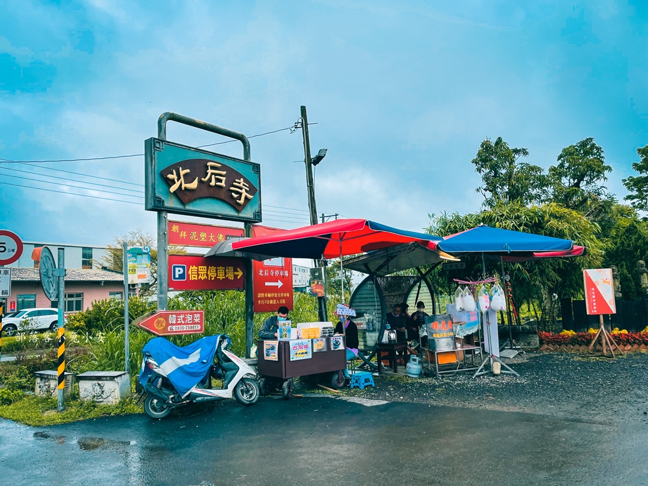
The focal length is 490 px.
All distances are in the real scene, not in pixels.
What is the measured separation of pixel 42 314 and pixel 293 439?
2832 centimetres

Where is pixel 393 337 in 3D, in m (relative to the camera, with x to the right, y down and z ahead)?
(1.42, 1.94, 9.90)

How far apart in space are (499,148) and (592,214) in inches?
232

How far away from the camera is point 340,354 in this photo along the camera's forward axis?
8.51 meters

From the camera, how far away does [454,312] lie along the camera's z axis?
938cm

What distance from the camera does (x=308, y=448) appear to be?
5352 mm

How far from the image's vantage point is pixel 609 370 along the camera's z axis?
891 cm

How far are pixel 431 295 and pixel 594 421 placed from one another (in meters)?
6.01

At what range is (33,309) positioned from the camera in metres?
28.3

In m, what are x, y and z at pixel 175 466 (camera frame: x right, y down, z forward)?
(-1.51, 2.26, 4.91)

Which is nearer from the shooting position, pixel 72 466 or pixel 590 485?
pixel 590 485

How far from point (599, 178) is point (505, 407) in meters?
22.6

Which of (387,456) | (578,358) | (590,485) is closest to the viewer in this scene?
(590,485)

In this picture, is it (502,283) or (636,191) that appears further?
(636,191)

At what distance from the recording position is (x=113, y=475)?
4758 millimetres

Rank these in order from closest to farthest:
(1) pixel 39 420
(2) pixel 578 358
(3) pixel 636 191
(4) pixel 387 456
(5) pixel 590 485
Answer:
(5) pixel 590 485
(4) pixel 387 456
(1) pixel 39 420
(2) pixel 578 358
(3) pixel 636 191

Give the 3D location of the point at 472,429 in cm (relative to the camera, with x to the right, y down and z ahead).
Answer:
(175, 220, 572)

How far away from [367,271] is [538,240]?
381 centimetres

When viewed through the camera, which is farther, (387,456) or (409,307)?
(409,307)

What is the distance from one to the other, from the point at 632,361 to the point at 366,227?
6.56 m

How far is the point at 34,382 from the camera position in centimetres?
978

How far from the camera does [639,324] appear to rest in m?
13.0

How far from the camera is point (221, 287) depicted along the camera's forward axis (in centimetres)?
925
